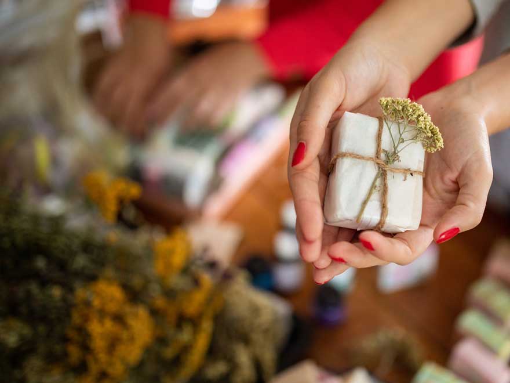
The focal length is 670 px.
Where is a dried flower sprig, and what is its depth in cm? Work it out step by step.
Position in the image: (405, 134)
Edge pixels: (359, 220), (419, 105)
Size in the image = √((419 − 359)² + (220 − 105)²) = 130 px
Physical size ≈ 8.1 cm
Depth = focal length × physical size / size in the image = 670 × 8.1 / 130 = 41.7 cm
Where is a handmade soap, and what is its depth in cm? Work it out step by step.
Position in the image: (365, 176)
Edge pixels: (361, 115), (383, 231)
Size in the image = √((383 − 361)² + (231 − 115)²) = 118 px
Physical size ≈ 7.6 cm
Depth = focal length × physical size / size in the image = 670 × 7.6 / 118 = 43.2 cm
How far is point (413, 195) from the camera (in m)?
0.424
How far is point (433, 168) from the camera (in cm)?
44.3
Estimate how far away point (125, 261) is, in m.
0.542
